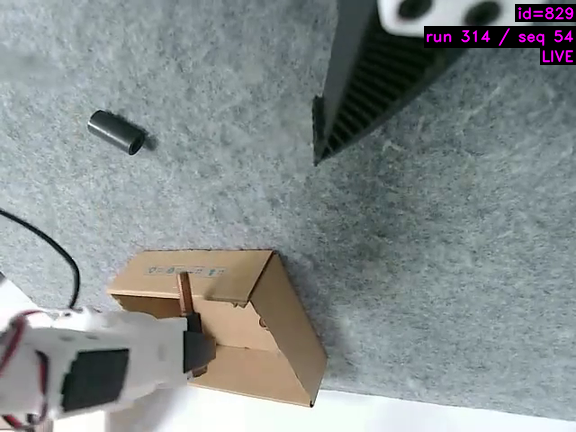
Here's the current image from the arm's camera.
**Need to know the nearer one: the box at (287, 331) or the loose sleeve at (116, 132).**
The loose sleeve.

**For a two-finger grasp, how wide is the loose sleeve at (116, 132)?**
1.9 centimeters.

